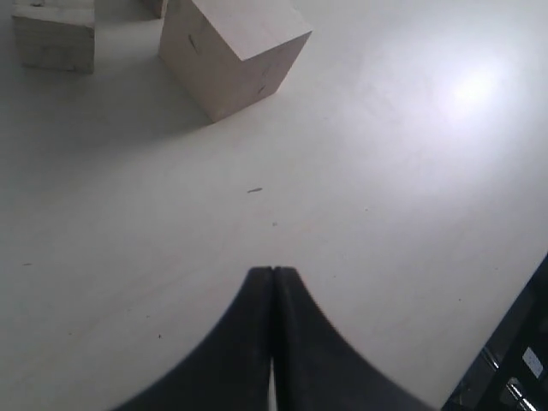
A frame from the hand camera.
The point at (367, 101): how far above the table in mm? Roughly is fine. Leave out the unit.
0
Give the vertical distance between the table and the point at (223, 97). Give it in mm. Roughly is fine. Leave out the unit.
34
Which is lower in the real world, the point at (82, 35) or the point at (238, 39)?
point at (82, 35)
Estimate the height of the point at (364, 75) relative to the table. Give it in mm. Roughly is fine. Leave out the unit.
0
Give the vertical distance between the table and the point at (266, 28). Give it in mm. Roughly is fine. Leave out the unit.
79
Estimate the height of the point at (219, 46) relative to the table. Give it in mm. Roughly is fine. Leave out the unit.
71
